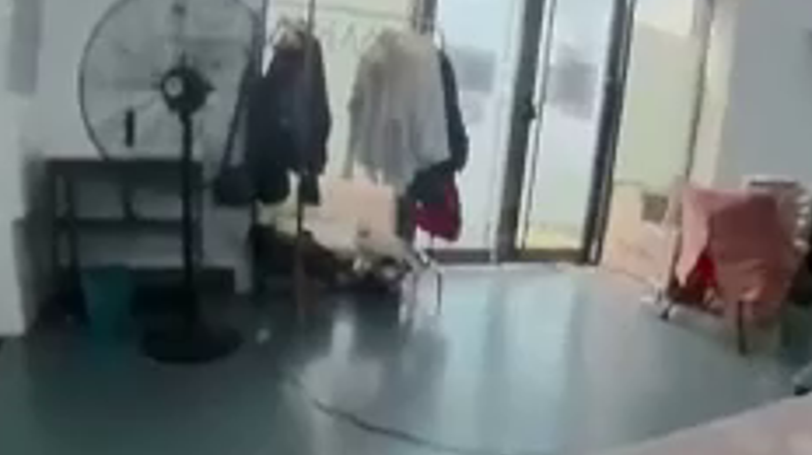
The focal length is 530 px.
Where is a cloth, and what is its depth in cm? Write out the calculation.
Position in the image: (400, 131)
Edges: (400, 29), (400, 187)
Size in the image = 187 - 29 = 158 px
Real size: about 83.0 cm
Depth = focal length * real size / size in the image = 530 * 83.0 / 158 = 278.4 cm
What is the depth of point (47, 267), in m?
2.07
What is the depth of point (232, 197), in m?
2.50
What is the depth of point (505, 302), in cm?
301.8
